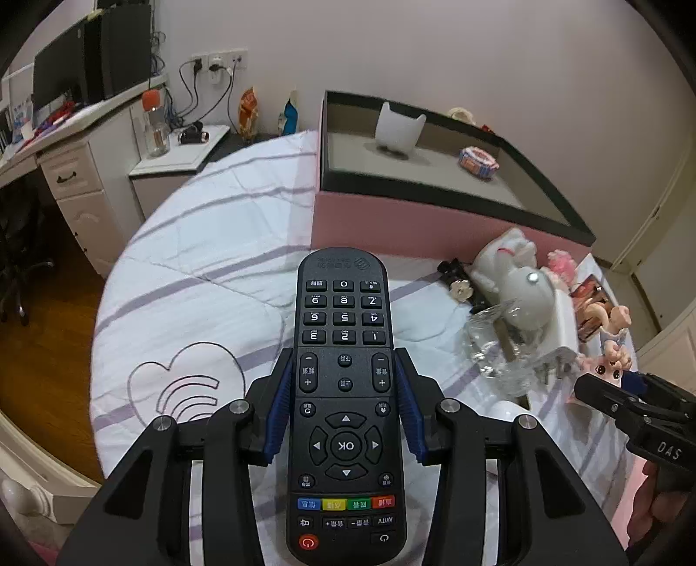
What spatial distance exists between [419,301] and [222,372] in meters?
0.12

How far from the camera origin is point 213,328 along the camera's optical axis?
130mm

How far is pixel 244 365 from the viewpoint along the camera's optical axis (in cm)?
12.1

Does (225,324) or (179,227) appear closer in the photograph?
(225,324)

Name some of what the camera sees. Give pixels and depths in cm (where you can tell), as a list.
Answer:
- desk (65, 144)
- black remote (344, 392): 9.9 cm
- white cat-eared cup (399, 129): 26.4 cm
- pink box (435, 227): 16.6 cm
- pastel block ring (477, 162)

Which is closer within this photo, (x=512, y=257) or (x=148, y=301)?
(x=148, y=301)

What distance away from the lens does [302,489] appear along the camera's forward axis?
74mm

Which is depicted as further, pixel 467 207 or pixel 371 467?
pixel 467 207

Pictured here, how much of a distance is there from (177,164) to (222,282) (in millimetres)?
843

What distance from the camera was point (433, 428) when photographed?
0.226 ft

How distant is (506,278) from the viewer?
0.15m

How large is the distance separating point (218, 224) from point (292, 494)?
0.17m

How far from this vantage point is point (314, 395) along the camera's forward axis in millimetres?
97

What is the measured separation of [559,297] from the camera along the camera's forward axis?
0.15 m

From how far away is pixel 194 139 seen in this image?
2.567ft

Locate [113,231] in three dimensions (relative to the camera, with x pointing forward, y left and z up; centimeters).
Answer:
(68.7, 81.6, 19.5)

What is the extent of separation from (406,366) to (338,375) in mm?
27

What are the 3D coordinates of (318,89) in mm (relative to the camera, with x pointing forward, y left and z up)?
(851, 93, 780)
